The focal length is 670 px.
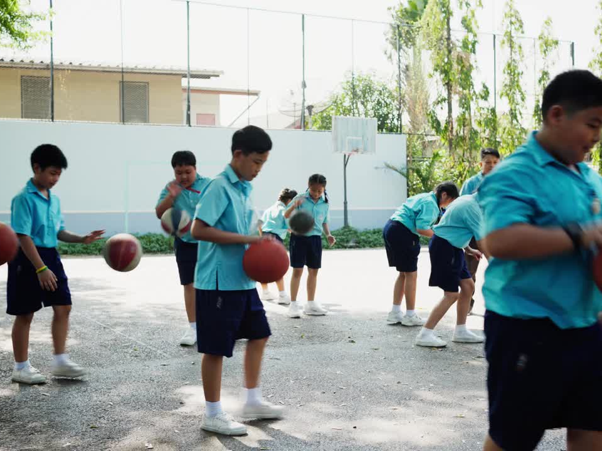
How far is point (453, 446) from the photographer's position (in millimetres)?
3889

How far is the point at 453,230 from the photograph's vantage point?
6664mm

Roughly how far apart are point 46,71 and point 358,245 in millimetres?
12297

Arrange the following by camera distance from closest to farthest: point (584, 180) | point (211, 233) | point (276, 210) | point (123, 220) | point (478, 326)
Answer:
1. point (584, 180)
2. point (211, 233)
3. point (478, 326)
4. point (276, 210)
5. point (123, 220)

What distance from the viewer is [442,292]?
10684 mm

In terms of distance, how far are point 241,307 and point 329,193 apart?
21.1m

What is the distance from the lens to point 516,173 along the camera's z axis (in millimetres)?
2386

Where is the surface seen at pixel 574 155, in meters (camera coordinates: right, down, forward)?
(0.99, -0.26, 2.42)

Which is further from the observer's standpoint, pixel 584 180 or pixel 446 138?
pixel 446 138

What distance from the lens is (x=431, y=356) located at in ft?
20.6

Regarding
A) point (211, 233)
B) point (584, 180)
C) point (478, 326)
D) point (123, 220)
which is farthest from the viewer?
point (123, 220)

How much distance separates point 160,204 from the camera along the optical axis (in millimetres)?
6370

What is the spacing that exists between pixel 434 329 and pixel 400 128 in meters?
20.9

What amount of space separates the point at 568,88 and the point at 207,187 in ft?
7.77

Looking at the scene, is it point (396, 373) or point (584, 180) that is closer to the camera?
point (584, 180)

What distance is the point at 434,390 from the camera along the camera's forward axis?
5.11 metres

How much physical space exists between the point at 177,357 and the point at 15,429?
2147mm

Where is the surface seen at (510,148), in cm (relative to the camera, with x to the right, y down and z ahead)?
(791, -289, 2514)

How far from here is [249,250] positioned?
4087 mm

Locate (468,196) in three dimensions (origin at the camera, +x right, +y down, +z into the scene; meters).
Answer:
(1.69, -0.29, 6.74)

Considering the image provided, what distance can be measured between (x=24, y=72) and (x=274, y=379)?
20915mm

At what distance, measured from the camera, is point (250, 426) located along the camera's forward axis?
4314 millimetres

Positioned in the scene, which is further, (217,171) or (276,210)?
(217,171)
